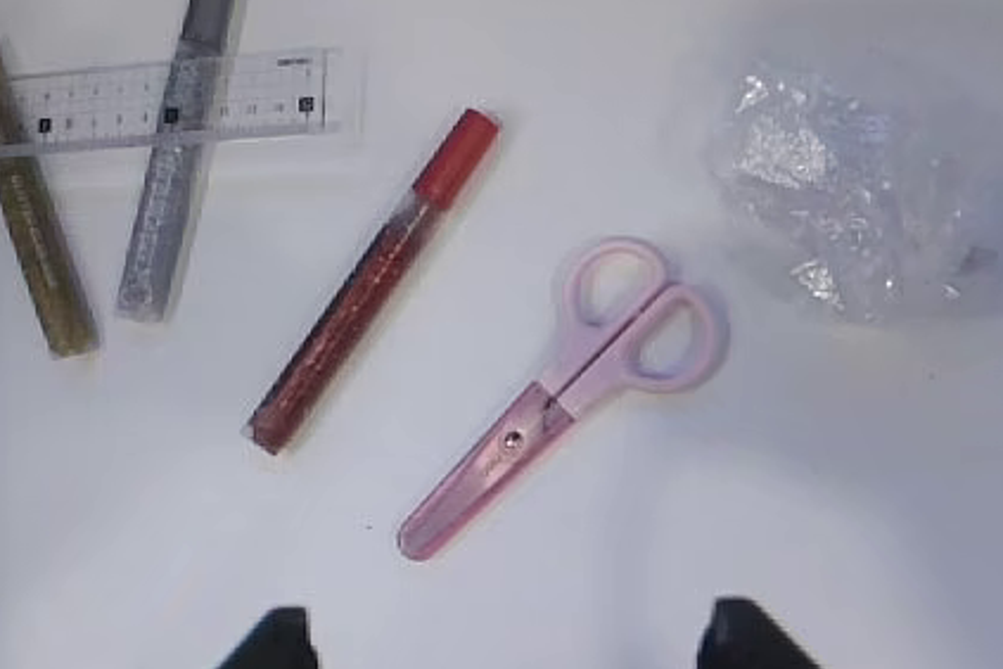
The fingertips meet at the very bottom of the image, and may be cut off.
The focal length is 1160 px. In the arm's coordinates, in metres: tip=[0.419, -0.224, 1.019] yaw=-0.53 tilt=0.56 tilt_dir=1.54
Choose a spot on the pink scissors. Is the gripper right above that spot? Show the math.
Pink scissors: pixel (565, 397)
Where the gripper would land: (710, 519)
Gap right in the image ≈ -0.044 m
Gap up in the image ≈ 0.038 m
Image right, in the arm's axes = (cos(yaw), sin(yaw)) = (cos(-0.53), sin(-0.53)) = (0.863, -0.506)
Image up, in the arm's axes = (-sin(yaw), cos(yaw)) = (0.506, 0.863)
Move = gap right * image right + gap up * image up = -0.044 * (0.863, -0.506) + 0.038 * (0.506, 0.863) = (-0.019, 0.055) m
Goal = tip + move = (0.419, -0.224) + (-0.019, 0.055) = (0.400, -0.169) m
Distance to move = sqrt((-0.019)^2 + 0.055^2) = 0.058 m
Lined up (within 0.02 m)? 0.058 >= 0.02, so no
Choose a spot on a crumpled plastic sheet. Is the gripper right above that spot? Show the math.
Crumpled plastic sheet: pixel (838, 188)
Where the gripper would land: (710, 519)
Gap right in the image ≈ 0.038 m
Gap up in the image ≈ 0.092 m
Image right, in the arm's axes = (cos(yaw), sin(yaw)) = (cos(-0.53), sin(-0.53)) = (0.863, -0.506)
Image up, in the arm's axes = (-sin(yaw), cos(yaw)) = (0.506, 0.863)
Move = gap right * image right + gap up * image up = 0.038 * (0.863, -0.506) + 0.092 * (0.506, 0.863) = (0.079, 0.060) m
Goal = tip + move = (0.419, -0.224) + (0.079, 0.060) = (0.498, -0.164) m
Distance to move = sqrt(0.079^2 + 0.060^2) = 0.099 m
Lined up (within 0.02 m)? 0.099 >= 0.02, so no
